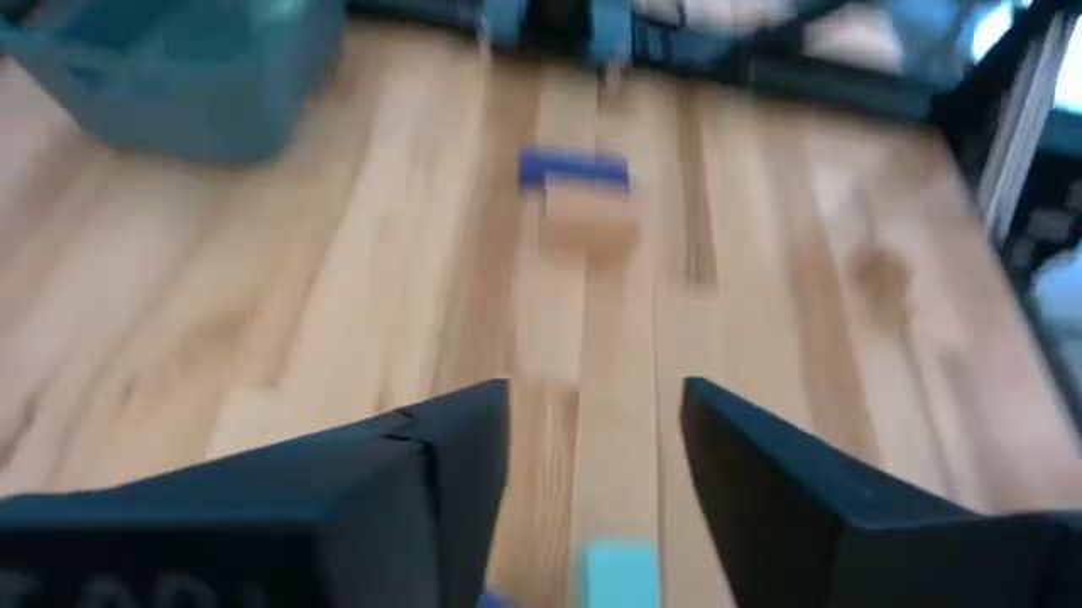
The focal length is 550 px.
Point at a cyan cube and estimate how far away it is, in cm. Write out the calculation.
Position in the image: (617, 571)
Edge pixels: (577, 573), (658, 573)
Span in the image = 658 - 577 = 81 px
True span ≈ 3.5 cm
Depth = focal length * true span / span in the image = 550 * 3.5 / 81 = 23.8 cm
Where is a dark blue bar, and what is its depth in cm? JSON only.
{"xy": [575, 166], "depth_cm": 36.4}
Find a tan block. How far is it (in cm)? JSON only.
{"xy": [589, 220], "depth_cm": 33.6}
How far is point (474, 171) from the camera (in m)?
0.38
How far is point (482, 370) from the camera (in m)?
0.30
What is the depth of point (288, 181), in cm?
34.4
